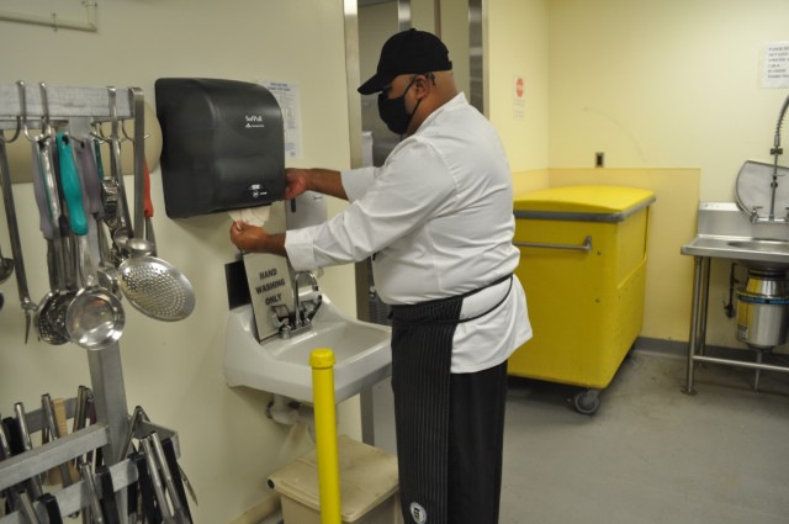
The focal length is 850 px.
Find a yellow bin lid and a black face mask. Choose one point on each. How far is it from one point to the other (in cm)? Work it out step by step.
Yellow bin lid: at (582, 204), depth ≈ 340.2 cm
Black face mask: at (396, 111), depth ≈ 228.8 cm
Gap in the image plane ≈ 76.7 cm
Depth gap = 340.2 - 228.8 = 111.4 cm
Distance = √(gap in the image plane² + depth gap²) = √(76.7² + 111.4²) = 135.3 cm
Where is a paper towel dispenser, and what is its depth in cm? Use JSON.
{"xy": [218, 146], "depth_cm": 210.4}
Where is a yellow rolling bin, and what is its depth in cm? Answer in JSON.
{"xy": [582, 282], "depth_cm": 347.5}
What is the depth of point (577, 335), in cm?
353.0
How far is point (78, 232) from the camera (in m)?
1.606
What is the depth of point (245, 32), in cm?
235.9
